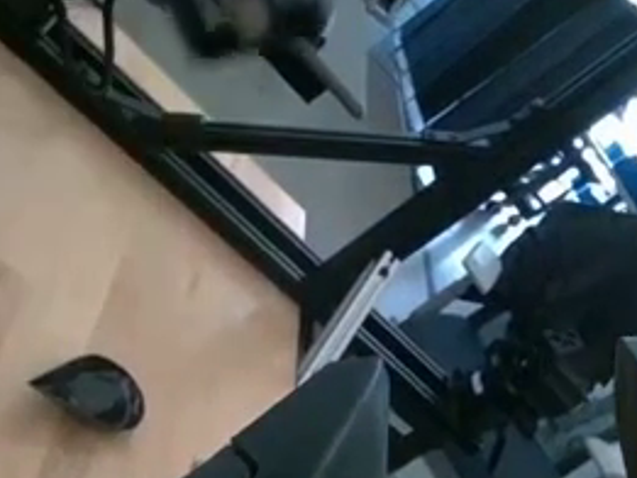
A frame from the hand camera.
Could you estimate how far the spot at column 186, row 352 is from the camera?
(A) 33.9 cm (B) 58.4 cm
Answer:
(B)
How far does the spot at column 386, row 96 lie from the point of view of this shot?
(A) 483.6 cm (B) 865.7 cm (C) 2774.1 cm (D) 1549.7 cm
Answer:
(A)
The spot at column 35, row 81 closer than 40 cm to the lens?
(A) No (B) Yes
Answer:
(A)
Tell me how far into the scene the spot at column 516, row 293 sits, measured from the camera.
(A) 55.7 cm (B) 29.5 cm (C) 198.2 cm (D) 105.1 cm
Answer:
(C)
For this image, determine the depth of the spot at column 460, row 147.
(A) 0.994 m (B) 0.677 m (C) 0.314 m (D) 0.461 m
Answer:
(B)
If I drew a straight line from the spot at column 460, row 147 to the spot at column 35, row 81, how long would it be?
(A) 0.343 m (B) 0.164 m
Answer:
(A)
